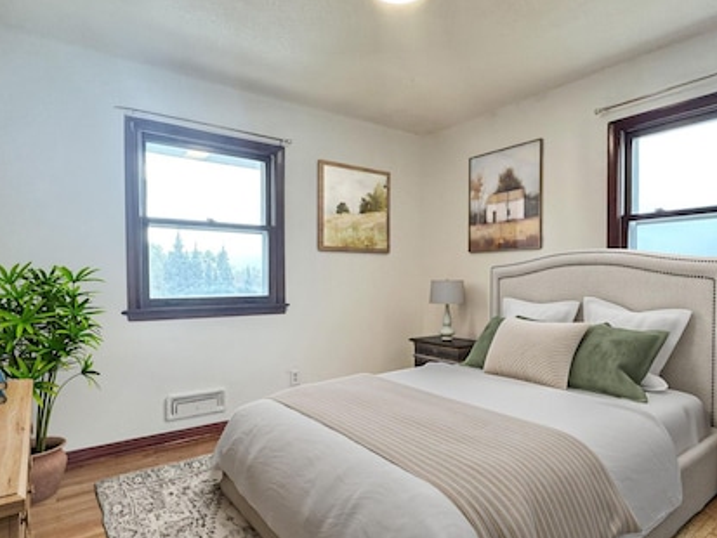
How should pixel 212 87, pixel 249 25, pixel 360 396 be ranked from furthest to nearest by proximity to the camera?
pixel 212 87 > pixel 249 25 > pixel 360 396

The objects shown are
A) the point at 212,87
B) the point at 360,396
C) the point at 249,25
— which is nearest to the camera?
the point at 360,396

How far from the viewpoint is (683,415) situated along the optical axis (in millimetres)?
2098

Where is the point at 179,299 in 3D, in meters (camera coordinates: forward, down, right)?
(3.46, 0.23, -1.27)

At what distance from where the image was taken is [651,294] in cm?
269

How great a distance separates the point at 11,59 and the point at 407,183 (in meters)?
3.02

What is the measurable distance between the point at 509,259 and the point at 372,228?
1299mm

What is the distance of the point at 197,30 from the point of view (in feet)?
9.25

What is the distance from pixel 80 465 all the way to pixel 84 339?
0.93 m

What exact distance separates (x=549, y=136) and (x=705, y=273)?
5.12 feet

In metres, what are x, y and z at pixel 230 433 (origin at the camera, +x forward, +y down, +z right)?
(2.29, 0.82, -0.62)

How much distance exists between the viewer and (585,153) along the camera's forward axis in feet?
10.6

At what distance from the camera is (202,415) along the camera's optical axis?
3442 millimetres

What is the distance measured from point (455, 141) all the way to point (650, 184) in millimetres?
1860

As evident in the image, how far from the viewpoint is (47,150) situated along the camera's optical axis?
3.03 m

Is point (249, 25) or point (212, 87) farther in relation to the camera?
point (212, 87)

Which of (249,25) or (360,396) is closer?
(360,396)

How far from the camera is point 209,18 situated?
8.81 ft

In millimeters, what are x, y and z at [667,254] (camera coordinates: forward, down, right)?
(2683, -87, 1941)

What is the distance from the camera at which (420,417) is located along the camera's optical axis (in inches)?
76.0

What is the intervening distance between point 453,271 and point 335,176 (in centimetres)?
141

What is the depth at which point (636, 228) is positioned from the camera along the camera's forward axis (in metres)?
3.00

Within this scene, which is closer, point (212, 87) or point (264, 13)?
point (264, 13)
